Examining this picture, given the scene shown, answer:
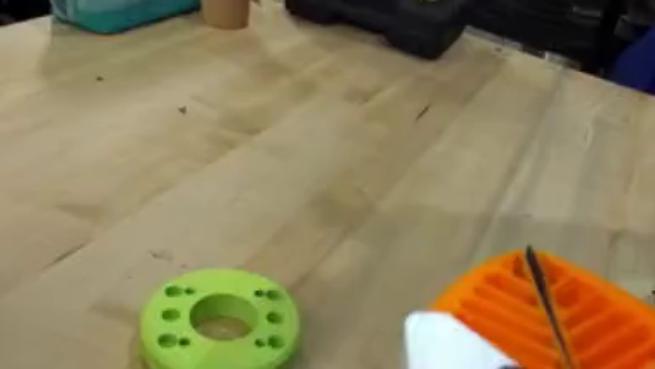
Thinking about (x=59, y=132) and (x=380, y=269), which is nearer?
(x=380, y=269)

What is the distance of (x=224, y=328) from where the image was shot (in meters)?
0.364

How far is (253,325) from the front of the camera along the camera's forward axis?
360 mm

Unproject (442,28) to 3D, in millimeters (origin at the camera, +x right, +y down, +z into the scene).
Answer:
(151, -204, 824)

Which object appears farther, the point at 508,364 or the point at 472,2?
the point at 472,2

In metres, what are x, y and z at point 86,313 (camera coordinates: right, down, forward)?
(-0.138, 0.075, 0.365)

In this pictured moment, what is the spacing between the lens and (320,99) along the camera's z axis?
0.665m

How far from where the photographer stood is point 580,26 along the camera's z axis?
5.257 ft

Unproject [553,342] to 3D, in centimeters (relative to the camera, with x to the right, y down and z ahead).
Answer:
(4.8, 3.4, 12.7)

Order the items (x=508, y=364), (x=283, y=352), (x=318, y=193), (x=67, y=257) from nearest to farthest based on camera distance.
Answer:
(x=508, y=364) → (x=283, y=352) → (x=67, y=257) → (x=318, y=193)

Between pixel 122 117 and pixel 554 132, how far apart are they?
45.6cm

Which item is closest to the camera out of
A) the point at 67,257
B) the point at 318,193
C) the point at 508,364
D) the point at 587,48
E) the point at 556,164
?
the point at 508,364

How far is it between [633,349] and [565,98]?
0.724 metres

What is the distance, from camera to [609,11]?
1513mm

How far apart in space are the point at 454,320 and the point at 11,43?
64.6cm

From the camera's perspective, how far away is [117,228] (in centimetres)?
43.5

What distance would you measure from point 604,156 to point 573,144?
0.116 ft

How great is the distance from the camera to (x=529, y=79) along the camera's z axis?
832 mm

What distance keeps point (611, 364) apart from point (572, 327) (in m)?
0.014

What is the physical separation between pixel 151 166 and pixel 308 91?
8.99 inches

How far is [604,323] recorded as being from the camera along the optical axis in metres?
0.132

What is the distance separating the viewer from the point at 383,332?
15.18 inches
